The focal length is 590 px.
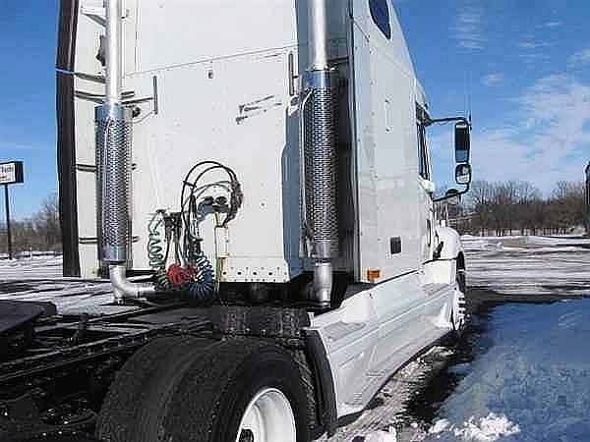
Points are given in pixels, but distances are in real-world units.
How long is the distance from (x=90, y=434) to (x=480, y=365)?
4.91 meters

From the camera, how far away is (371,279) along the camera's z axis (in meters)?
4.38

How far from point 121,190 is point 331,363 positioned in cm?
212

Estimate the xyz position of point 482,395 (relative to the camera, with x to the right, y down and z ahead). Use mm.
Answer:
(1712, 1595, 5352)

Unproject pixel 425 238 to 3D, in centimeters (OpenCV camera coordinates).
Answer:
(153, 20, 688)

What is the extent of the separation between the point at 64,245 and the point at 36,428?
2725 millimetres

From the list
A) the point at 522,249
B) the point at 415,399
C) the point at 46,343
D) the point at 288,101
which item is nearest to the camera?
the point at 46,343

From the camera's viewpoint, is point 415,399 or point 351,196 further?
point 415,399

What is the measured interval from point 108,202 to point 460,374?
420cm

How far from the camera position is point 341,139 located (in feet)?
13.9

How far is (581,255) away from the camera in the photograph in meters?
26.1

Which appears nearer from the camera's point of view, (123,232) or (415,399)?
(123,232)

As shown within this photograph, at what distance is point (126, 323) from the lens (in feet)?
13.2

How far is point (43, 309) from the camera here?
3.64 metres

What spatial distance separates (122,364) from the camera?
11.4ft

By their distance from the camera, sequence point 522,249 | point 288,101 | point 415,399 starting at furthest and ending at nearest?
point 522,249 → point 415,399 → point 288,101

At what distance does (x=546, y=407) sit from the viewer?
4789 millimetres

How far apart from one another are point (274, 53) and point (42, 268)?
94.4 feet

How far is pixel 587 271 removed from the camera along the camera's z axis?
18078 millimetres

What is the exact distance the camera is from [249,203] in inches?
180

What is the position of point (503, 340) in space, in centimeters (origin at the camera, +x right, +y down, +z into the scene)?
(282, 161, 791)

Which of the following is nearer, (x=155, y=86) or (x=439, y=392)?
(x=155, y=86)

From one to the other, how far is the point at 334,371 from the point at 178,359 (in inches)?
50.4
